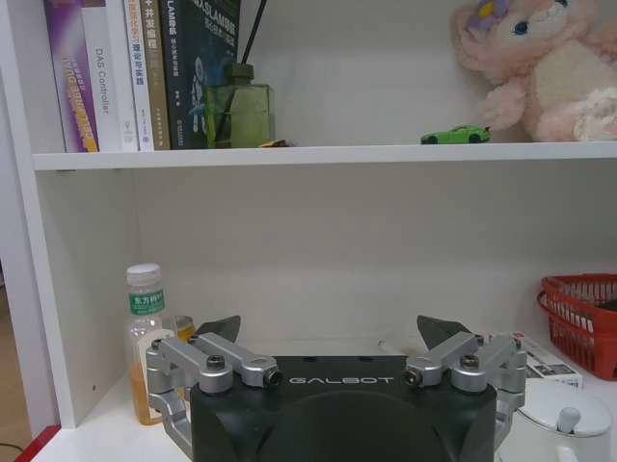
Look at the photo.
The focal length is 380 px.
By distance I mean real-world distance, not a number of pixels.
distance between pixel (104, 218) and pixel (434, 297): 57cm
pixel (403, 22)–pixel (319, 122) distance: 21cm
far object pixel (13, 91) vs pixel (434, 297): Pixel (434, 297)
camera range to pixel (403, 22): 61cm
